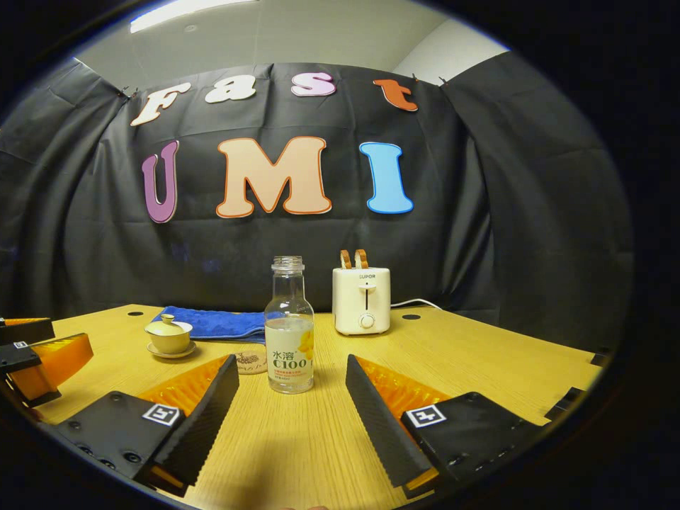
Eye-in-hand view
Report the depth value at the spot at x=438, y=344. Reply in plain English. Looks like 40.6 centimetres.
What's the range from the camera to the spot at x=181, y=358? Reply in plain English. Around 26.3 centimetres.
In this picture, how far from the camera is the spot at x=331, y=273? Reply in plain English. Its depth is about 67.3 centimetres.
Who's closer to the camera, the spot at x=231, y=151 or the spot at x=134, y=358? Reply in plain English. Going with the spot at x=134, y=358.
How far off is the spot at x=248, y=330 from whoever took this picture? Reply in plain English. Close to 42.5 centimetres.
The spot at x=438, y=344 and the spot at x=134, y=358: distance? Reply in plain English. Around 63.8 centimetres.
